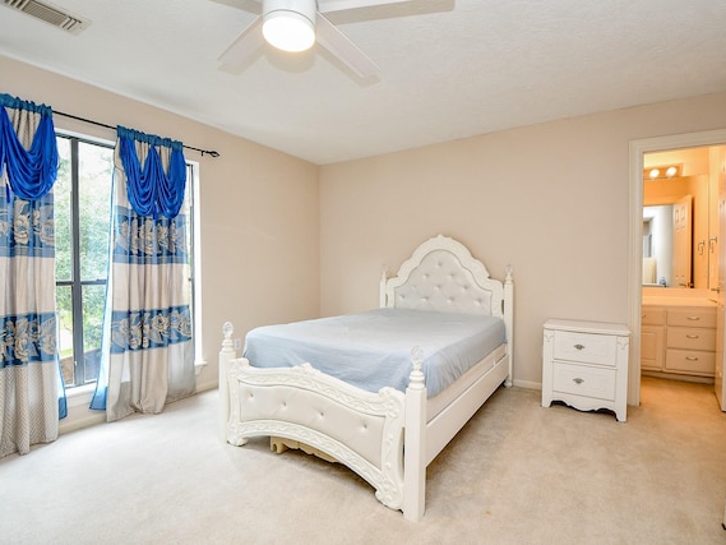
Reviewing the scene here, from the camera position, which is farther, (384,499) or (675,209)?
(675,209)

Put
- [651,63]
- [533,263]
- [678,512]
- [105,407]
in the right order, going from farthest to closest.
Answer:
[533,263], [105,407], [651,63], [678,512]

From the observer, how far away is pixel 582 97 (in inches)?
114

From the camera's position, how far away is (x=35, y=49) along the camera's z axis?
2438 millimetres

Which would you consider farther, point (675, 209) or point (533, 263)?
point (675, 209)

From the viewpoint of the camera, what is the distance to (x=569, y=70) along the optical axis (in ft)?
8.20

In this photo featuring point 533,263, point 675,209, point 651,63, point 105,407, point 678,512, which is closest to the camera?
point 678,512

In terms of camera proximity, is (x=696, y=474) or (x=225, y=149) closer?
(x=696, y=474)

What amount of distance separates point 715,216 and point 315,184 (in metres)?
4.55

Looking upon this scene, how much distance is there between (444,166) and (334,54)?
2465 mm

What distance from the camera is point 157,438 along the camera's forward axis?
8.72 feet

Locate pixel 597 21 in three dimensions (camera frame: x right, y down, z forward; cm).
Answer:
(130, -139, 197)

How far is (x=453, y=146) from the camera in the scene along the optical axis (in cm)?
398

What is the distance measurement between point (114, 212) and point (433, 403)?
278cm

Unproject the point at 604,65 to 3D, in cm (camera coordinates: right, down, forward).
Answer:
(164, -141, 242)

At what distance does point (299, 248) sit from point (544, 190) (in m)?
2.89

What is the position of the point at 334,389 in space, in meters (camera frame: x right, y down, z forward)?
(-0.15, 0.65, 2.05)

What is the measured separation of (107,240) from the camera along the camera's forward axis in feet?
10.2

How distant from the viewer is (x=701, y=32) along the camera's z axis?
204 cm

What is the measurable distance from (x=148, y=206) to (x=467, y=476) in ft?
10.1

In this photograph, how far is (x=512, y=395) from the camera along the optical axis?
340 centimetres

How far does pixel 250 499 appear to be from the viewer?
194 centimetres

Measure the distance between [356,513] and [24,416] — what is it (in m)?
2.25
